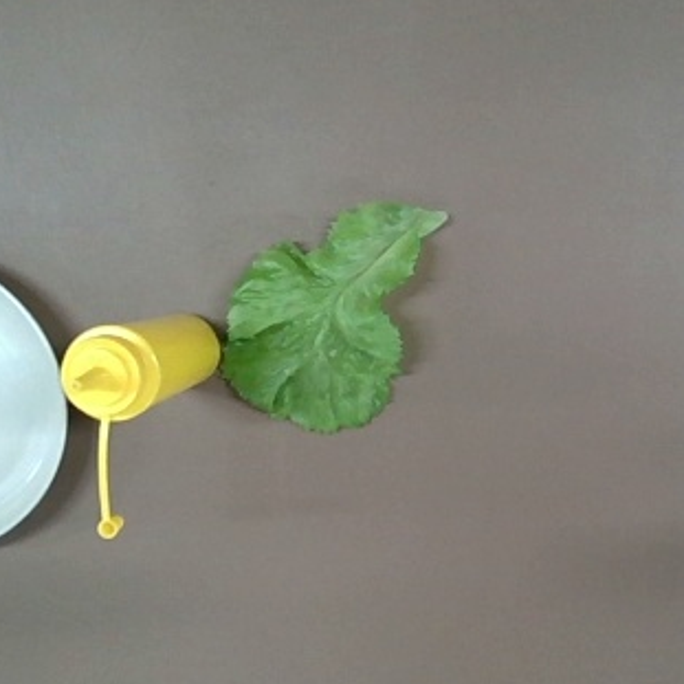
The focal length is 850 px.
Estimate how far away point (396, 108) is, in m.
0.529
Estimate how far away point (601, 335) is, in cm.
55.4
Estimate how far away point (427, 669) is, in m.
0.590
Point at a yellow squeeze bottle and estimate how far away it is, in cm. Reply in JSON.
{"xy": [128, 368], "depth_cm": 40.4}
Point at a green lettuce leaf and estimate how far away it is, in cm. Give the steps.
Position in the image: (315, 348)
Edges: (289, 418), (354, 210)
Size in pixels = sqrt((354 - 289)^2 + (418 - 210)^2) = 218 px
Actual size ≈ 13.8 cm
Depth = focal length * actual size / size in pixels = 850 * 13.8 / 218 = 53.8 cm
